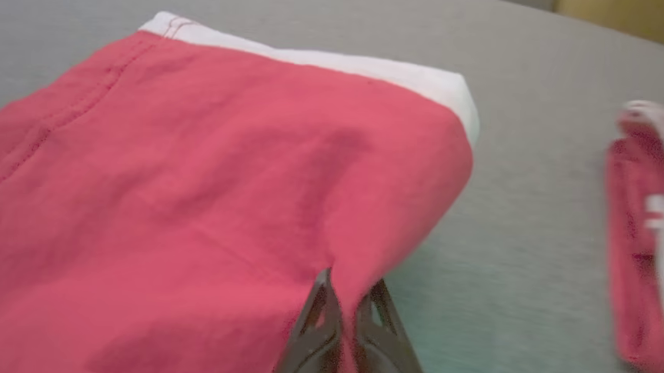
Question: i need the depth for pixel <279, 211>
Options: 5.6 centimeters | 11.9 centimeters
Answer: 11.9 centimeters

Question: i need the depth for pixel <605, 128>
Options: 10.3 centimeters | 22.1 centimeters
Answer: 22.1 centimeters

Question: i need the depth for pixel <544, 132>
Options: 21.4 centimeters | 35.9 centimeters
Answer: 21.4 centimeters

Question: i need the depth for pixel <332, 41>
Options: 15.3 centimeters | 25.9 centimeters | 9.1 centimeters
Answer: 25.9 centimeters

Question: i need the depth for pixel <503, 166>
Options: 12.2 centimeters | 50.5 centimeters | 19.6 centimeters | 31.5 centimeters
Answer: 19.6 centimeters

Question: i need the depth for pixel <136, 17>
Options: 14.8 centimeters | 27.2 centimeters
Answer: 27.2 centimeters

